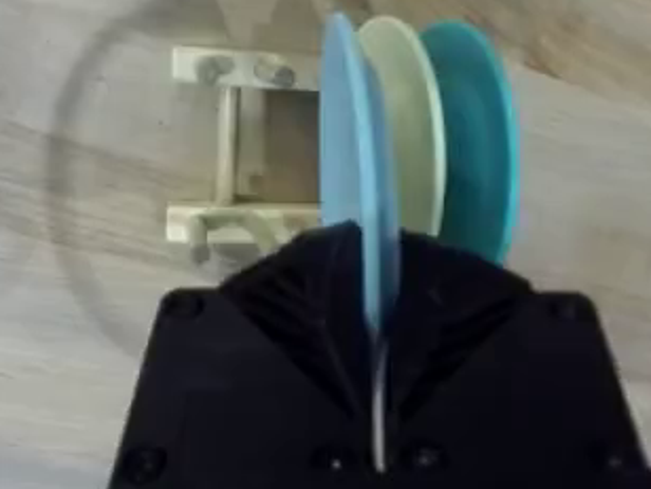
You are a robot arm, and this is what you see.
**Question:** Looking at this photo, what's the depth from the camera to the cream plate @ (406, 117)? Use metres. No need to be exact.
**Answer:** 0.25 m, roughly.

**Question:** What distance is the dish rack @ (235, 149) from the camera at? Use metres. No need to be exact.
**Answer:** That's 0.34 m.

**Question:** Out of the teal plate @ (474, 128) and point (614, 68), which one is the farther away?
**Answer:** Point (614, 68) is further away.

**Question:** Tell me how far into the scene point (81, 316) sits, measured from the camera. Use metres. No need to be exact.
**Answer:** Roughly 0.35 m from the viewpoint.

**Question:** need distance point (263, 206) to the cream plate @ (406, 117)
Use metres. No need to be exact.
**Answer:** Close to 0.11 m.

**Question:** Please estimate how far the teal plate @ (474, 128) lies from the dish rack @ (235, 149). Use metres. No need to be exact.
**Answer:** 0.12 m or so.

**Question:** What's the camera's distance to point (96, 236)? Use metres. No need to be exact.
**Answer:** About 0.34 m from the camera.

